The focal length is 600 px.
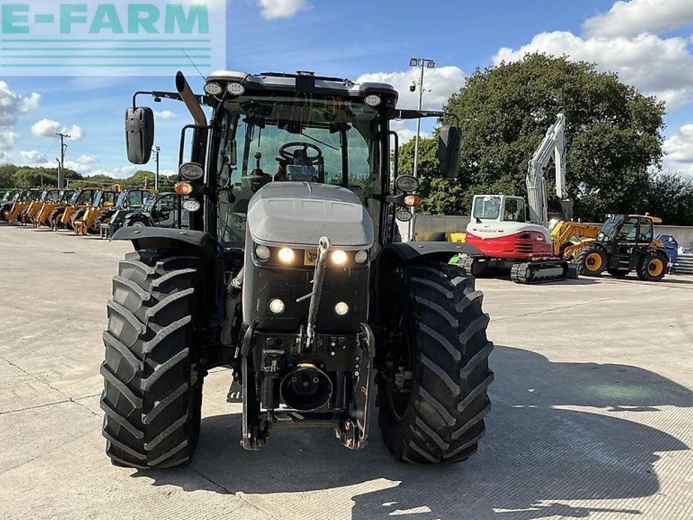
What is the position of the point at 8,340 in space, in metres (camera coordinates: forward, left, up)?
(6.86, 3.87, -0.92)

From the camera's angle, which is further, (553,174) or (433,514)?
(553,174)

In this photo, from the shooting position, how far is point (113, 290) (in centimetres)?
368

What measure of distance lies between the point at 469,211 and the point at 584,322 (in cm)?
2753

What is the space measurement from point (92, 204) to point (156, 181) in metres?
21.4

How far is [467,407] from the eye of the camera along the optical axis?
11.6 feet

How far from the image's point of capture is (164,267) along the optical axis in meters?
3.64

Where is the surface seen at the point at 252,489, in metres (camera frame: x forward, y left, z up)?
(3.44, 0.54, -1.31)

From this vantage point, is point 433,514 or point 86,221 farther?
point 86,221

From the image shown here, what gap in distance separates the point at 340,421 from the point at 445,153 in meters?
2.26

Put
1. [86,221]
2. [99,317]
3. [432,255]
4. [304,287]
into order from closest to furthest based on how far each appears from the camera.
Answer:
[304,287] < [432,255] < [99,317] < [86,221]

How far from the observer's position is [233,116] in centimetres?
439

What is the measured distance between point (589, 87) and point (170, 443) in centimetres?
3495

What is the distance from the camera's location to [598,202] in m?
33.7

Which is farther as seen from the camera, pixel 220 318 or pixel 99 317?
pixel 99 317

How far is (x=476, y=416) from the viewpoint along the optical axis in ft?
11.7

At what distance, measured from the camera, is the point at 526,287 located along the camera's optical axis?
1516 centimetres

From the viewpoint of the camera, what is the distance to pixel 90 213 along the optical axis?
26872 millimetres

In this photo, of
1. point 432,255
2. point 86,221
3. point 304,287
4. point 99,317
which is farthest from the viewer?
point 86,221

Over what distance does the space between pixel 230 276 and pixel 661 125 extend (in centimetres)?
3591

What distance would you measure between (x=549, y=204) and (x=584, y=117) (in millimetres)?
14790

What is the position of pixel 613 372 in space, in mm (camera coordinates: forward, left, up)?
(6557, -2923, -1226)

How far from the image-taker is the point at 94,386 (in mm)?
5259
